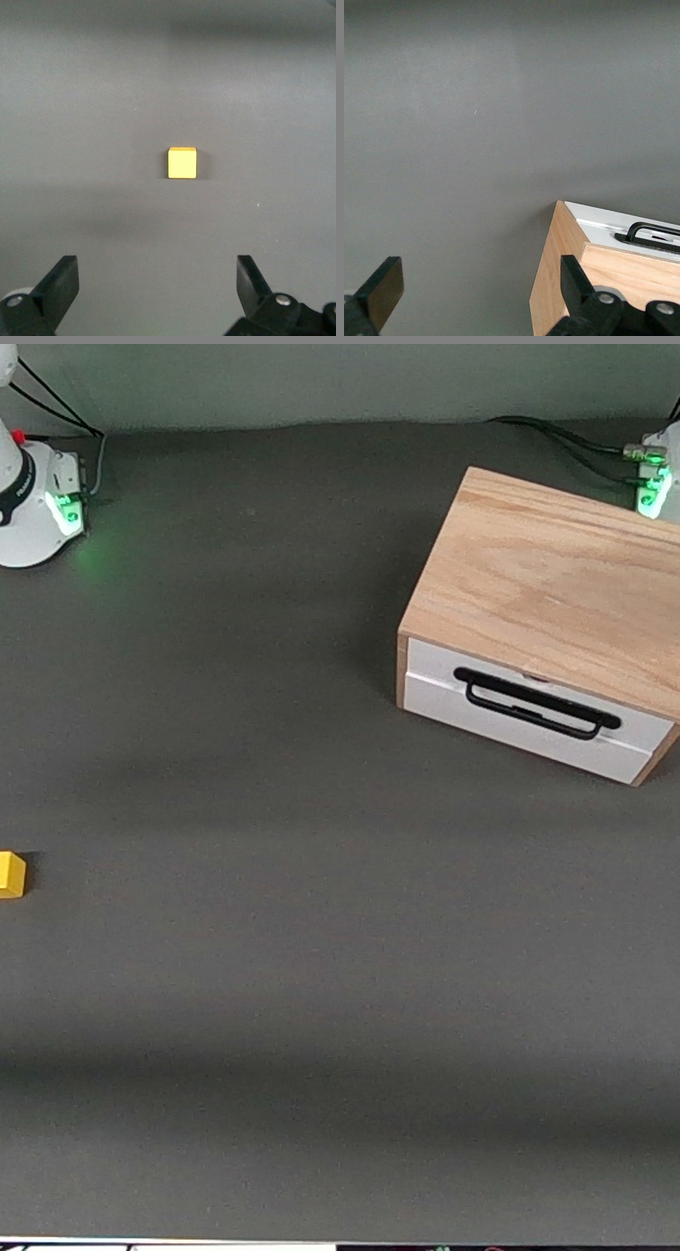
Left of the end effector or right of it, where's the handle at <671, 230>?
Right.

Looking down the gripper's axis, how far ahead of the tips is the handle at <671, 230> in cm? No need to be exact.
26 centimeters.

